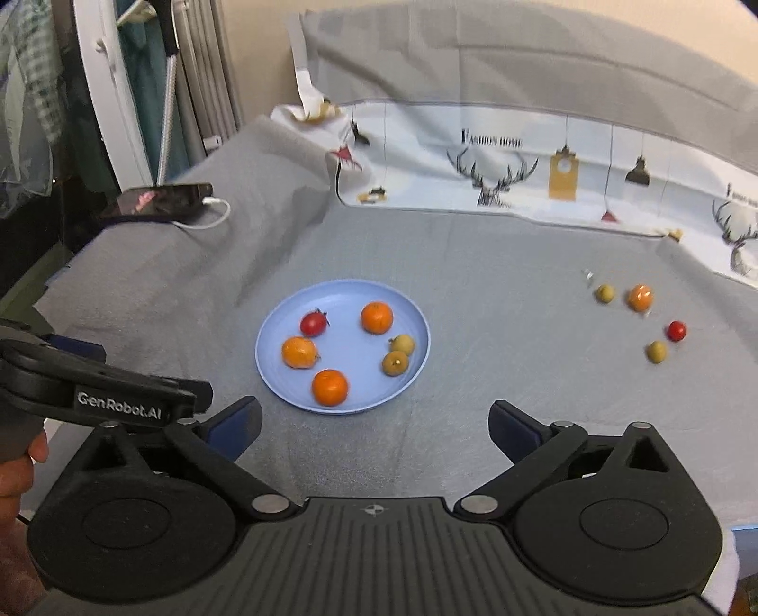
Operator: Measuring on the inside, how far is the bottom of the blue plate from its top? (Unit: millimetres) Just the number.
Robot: 21
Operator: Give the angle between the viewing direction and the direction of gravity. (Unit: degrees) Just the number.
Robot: 46
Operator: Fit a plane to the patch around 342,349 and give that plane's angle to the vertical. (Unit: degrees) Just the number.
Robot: 88
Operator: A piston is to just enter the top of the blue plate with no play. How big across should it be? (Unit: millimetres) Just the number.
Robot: 186
